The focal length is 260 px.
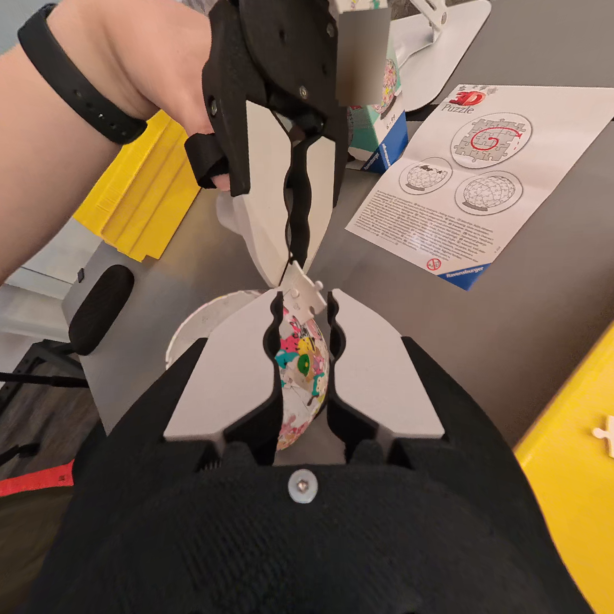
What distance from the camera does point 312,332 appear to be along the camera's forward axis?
0.19 m

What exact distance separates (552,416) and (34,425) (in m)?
3.11

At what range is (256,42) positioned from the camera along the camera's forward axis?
113 millimetres

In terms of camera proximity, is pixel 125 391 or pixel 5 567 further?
pixel 125 391

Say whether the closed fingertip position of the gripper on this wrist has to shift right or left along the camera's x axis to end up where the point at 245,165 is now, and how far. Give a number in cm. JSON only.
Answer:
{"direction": "left", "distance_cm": 2.8}

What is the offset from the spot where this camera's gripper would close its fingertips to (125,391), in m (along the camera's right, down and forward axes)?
(-0.282, 0.139, 0.256)

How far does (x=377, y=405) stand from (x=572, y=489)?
7.06 inches

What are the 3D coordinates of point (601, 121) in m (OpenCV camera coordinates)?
(0.243, -0.153, 0.212)

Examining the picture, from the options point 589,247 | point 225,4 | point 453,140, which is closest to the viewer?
point 225,4

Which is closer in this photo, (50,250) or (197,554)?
(197,554)

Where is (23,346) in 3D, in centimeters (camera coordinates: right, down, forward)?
(-249.7, 35.1, 227.2)

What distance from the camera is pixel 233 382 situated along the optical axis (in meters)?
0.08

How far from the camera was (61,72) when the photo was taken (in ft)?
0.49

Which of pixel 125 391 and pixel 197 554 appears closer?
pixel 197 554

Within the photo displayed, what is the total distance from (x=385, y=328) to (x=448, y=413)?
0.04 metres

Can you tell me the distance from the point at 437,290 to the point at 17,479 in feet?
6.81

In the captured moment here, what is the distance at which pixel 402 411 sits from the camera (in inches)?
2.69

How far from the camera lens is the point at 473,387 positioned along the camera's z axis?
0.19 m

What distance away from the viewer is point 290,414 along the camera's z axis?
0.17m

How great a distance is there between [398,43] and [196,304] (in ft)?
1.51

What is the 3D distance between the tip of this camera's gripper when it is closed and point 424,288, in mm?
143

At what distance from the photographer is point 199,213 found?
0.48 metres

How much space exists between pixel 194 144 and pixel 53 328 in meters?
3.08

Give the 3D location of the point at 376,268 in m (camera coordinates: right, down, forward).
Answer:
(0.072, -0.040, 0.267)

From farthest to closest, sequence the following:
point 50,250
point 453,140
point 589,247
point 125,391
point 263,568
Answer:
point 50,250 > point 125,391 > point 453,140 > point 589,247 > point 263,568

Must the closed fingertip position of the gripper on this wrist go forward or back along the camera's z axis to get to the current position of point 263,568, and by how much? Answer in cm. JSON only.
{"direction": "back", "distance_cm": 10.5}

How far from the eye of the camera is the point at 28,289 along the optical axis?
6.471 ft
